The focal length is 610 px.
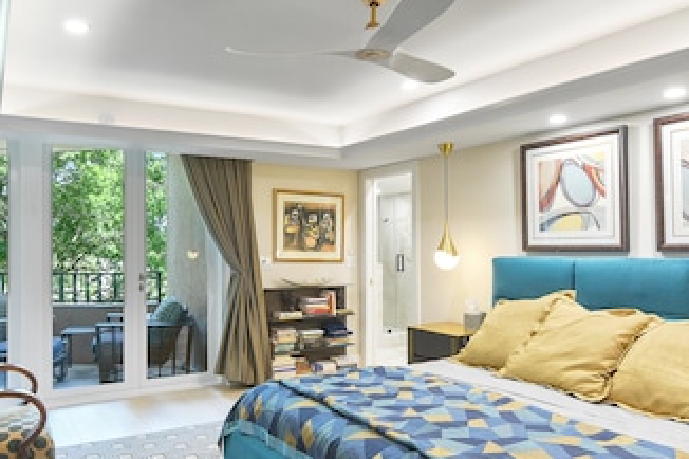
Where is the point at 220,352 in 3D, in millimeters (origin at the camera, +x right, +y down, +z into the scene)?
(-1165, 1150, 5531)

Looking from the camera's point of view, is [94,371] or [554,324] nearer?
[554,324]

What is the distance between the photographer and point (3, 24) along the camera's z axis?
2.56 m

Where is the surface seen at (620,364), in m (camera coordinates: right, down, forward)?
(1.38, 0.69, 3.09)

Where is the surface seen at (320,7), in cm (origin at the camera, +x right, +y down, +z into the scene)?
(-13, -105, 295)

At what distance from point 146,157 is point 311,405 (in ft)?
10.7

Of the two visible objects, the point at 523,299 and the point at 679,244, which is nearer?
the point at 679,244

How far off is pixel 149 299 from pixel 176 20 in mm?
2936

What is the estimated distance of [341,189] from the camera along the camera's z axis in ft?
20.6

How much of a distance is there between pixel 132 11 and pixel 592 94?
8.17 ft

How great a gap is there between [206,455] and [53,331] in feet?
6.67

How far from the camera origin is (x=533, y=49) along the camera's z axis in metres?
3.72

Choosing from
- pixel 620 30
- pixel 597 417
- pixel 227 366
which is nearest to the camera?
pixel 597 417

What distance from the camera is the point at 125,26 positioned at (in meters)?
3.18

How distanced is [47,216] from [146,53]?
2.00 metres

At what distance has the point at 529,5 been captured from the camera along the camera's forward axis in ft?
10.0

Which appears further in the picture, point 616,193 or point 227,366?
point 227,366

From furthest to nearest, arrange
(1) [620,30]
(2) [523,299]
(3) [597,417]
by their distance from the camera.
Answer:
(2) [523,299], (1) [620,30], (3) [597,417]

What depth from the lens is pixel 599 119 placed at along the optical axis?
4052 millimetres

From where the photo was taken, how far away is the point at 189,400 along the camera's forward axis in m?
5.04

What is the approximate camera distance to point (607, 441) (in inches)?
90.3

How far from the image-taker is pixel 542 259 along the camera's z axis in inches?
169

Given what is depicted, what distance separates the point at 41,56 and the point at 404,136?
2.56 m
